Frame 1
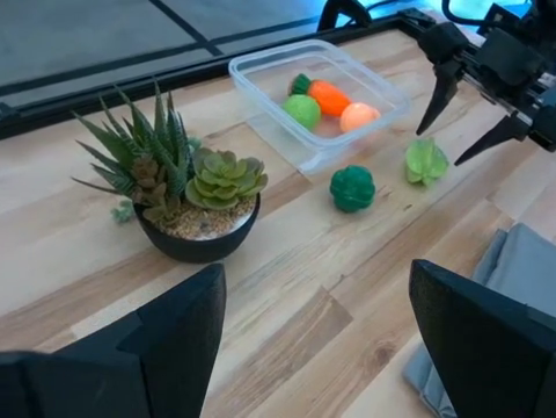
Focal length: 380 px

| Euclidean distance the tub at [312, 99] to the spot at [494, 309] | 417 mm. |
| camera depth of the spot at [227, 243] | 299 mm. |
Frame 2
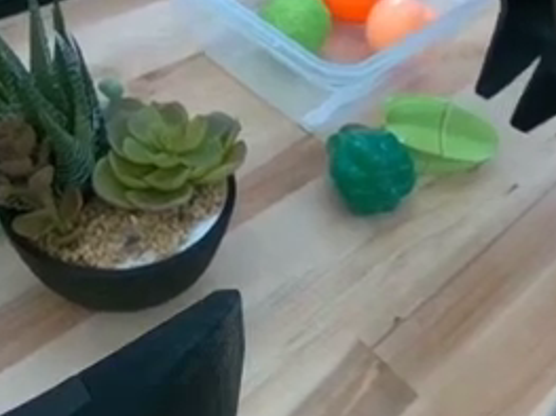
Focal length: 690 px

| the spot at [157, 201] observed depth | 292 mm. |
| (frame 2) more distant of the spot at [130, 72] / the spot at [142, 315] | The spot at [130, 72]. |
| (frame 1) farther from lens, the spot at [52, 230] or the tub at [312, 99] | The tub at [312, 99]. |
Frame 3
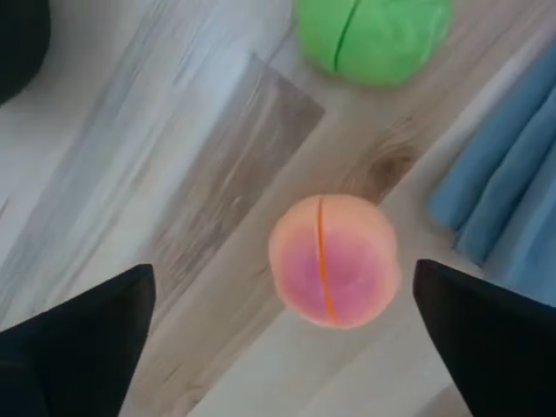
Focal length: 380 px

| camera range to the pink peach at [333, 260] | 135 mm. |
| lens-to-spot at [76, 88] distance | 168 mm. |
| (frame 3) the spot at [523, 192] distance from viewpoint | 155 mm. |
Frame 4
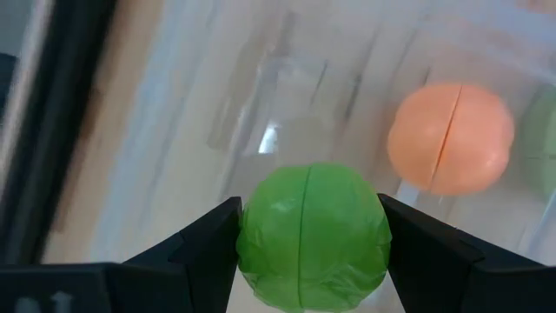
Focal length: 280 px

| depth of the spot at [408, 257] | 79 mm. |
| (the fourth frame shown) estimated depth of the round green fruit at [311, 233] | 76 mm. |
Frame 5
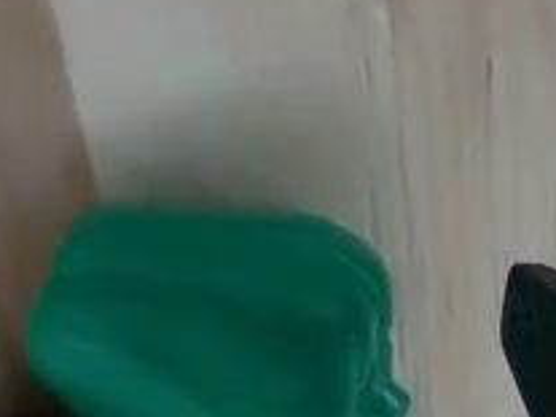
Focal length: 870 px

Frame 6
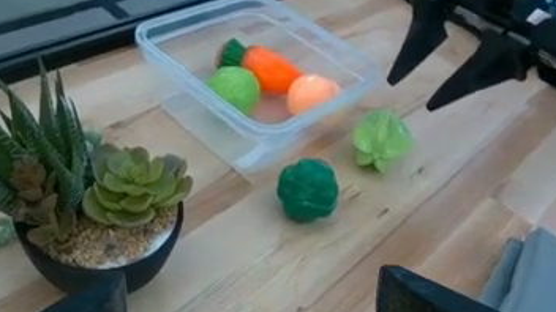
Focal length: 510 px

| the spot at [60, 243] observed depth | 267 mm. |
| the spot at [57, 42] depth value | 483 mm. |
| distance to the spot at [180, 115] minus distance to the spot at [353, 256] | 70 mm. |
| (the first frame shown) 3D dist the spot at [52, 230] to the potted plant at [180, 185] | 138 mm. |
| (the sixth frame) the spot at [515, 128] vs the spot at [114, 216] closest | The spot at [114, 216]. |
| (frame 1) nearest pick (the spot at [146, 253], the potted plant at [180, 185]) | The potted plant at [180, 185]. |
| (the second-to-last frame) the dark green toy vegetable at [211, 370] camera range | 123 mm. |
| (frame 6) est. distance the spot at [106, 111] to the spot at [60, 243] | 205 mm. |
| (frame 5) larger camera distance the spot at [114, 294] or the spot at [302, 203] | The spot at [302, 203]. |
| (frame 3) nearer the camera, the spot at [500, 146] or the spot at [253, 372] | The spot at [500, 146]. |
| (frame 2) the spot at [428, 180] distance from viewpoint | 419 mm. |
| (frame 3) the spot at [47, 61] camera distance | 166 mm. |
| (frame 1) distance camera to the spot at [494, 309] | 71 mm. |
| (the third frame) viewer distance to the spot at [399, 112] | 163 mm. |
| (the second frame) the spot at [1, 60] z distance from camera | 273 mm. |
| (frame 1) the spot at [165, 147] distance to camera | 288 mm. |
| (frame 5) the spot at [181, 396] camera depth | 123 mm. |
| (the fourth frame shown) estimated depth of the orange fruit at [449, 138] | 112 mm. |
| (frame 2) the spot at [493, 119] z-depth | 467 mm. |
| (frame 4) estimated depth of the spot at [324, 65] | 159 mm. |
